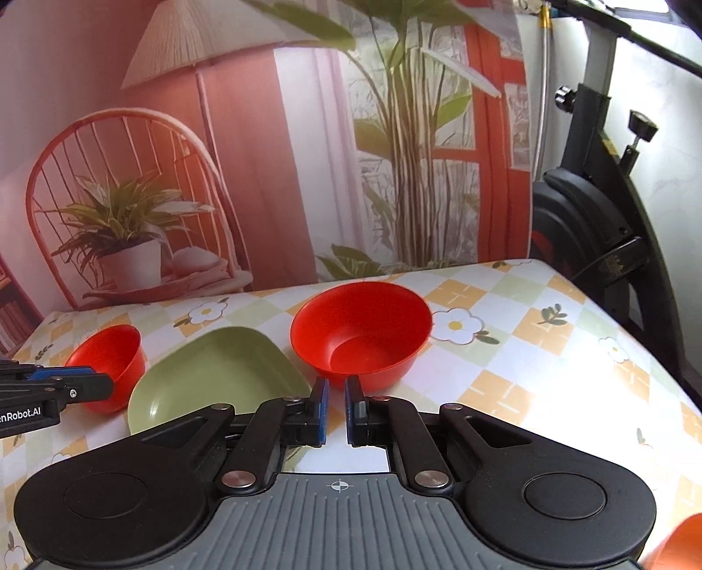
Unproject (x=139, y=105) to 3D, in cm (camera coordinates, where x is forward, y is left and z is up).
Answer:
(34.9, 29.0, 29.5)

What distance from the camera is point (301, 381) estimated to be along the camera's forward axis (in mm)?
244

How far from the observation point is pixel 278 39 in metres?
0.335

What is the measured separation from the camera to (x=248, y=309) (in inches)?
16.18

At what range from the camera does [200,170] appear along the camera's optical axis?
0.439 m

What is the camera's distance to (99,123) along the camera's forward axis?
1.131 feet

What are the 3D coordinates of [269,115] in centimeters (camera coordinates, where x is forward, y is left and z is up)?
(40.5, 9.7, 27.2)

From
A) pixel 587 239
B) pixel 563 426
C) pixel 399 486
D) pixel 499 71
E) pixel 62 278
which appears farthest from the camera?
pixel 62 278

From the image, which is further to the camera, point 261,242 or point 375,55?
point 261,242

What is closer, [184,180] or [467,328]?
[467,328]

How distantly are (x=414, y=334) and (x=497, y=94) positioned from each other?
1.392 ft

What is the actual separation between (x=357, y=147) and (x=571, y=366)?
0.406 metres

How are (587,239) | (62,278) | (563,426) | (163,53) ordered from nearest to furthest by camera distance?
(563,426)
(163,53)
(587,239)
(62,278)

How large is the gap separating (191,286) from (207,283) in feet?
0.107

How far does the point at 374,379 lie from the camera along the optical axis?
0.234 metres

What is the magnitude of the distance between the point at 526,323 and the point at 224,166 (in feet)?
1.496

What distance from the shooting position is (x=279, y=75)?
1.212 feet

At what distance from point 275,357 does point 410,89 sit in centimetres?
41.2

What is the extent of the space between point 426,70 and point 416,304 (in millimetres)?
360

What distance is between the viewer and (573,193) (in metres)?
0.469

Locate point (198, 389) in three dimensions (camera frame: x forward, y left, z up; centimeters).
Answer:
(28.9, 13.2, -8.0)

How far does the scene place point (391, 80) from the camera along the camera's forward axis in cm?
38.7
